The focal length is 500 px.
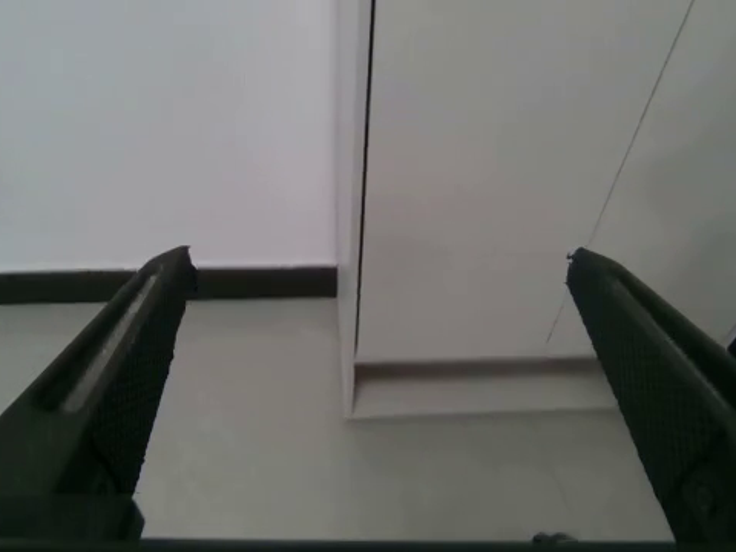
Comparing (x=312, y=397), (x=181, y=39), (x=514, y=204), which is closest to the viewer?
(x=514, y=204)

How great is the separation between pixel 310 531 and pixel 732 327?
2.054 feet

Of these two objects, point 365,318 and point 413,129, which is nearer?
point 413,129

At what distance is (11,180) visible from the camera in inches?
29.60

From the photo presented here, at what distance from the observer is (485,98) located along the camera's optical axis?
449 mm

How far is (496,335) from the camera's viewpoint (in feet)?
2.17

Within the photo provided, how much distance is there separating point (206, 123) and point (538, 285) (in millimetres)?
518

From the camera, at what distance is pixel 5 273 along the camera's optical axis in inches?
33.26

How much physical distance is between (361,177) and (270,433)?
1.438 ft

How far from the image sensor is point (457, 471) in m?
0.71

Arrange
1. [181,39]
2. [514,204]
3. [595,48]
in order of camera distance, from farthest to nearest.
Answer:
[181,39] > [514,204] > [595,48]

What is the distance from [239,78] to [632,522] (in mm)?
809

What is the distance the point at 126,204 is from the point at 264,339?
31.9cm

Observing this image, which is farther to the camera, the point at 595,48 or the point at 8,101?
the point at 8,101

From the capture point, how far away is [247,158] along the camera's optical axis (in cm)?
77.4

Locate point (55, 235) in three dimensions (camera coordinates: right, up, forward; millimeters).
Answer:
(-531, 69, 820)

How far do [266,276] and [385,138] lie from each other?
0.51 metres

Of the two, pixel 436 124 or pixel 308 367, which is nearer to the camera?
pixel 436 124

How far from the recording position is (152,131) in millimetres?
730

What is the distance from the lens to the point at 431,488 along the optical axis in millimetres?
694

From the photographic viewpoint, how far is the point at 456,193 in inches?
20.10

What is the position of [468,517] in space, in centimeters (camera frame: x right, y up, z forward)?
(13.2, -32.2, 66.8)

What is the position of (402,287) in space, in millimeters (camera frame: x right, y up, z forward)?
(38, -14, 585)
